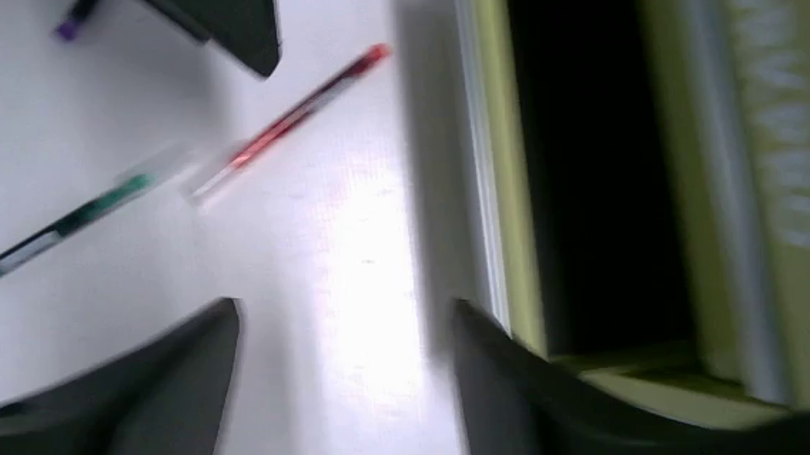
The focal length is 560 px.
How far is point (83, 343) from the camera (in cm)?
29.4
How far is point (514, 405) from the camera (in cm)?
9.1
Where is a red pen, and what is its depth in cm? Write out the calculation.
Pixel: (214, 177)
Edge pixels: (191, 195), (388, 47)
Apparent span = √((388 - 191)² + (195 - 47)²) = 246 px
True span ≈ 14.5 cm
Depth = focal length × true span / apparent span = 560 × 14.5 / 246 = 33.0 cm
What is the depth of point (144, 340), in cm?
29.9
